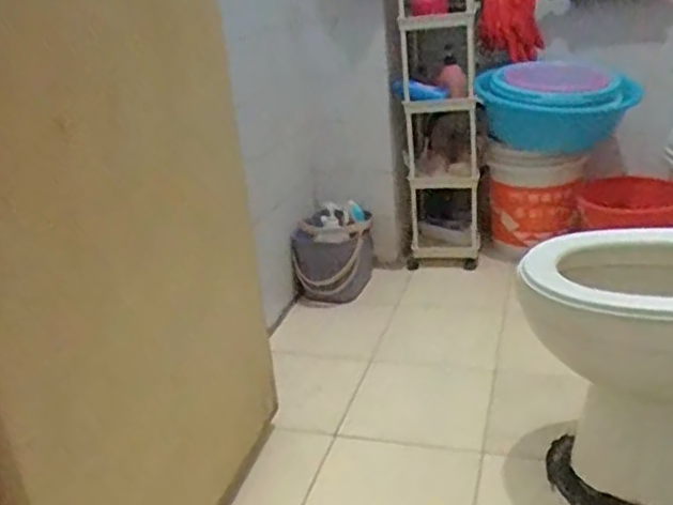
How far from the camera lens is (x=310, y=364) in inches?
66.81

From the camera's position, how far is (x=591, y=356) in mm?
1204

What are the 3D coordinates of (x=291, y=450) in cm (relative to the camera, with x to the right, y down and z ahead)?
(-9.0, 39.5, 137.5)

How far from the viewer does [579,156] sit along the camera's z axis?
2029 mm

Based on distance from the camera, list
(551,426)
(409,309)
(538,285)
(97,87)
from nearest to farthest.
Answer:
1. (97,87)
2. (538,285)
3. (551,426)
4. (409,309)

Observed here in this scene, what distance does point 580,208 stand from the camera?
205.7 centimetres

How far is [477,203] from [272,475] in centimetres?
113.2

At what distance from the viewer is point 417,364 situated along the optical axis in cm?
163.5

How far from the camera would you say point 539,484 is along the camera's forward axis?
1.249 m

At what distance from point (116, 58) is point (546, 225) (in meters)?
1.607

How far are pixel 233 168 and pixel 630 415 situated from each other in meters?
0.798

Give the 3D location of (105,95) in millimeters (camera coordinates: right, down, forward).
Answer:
(-250, -170, 746)

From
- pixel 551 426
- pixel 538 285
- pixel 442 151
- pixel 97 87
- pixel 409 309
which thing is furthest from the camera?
pixel 442 151

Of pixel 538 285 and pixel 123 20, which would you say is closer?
pixel 123 20

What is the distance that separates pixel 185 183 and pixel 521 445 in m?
0.825

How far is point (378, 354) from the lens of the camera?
5.553 feet

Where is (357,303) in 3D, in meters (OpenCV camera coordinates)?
(0.060, 0.143, 1.940)

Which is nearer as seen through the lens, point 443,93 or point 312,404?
point 312,404

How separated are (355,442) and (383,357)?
31.5 centimetres

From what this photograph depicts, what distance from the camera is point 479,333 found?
1.711 meters

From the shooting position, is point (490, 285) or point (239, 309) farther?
point (490, 285)

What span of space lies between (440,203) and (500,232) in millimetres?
204

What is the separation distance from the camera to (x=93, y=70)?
0.694 meters
